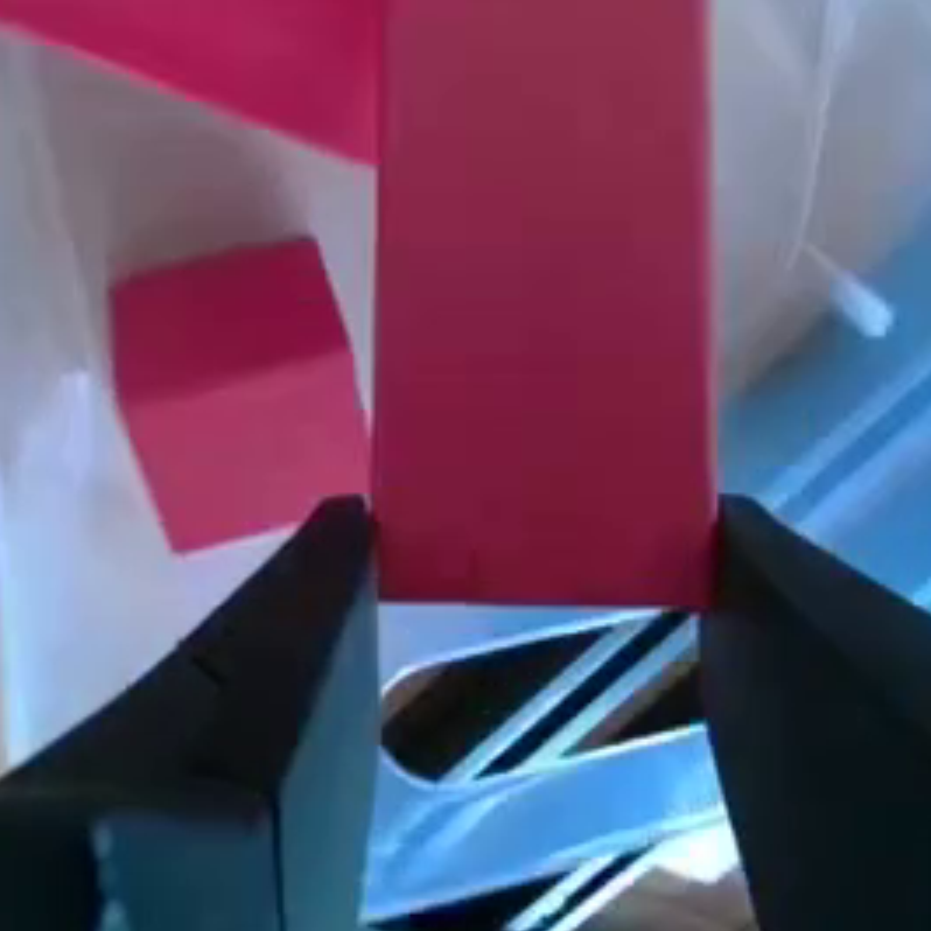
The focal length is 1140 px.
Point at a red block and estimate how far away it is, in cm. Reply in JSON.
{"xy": [544, 173], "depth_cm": 10.0}
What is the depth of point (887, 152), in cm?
20.1
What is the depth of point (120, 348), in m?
0.166
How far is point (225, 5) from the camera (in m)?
0.127
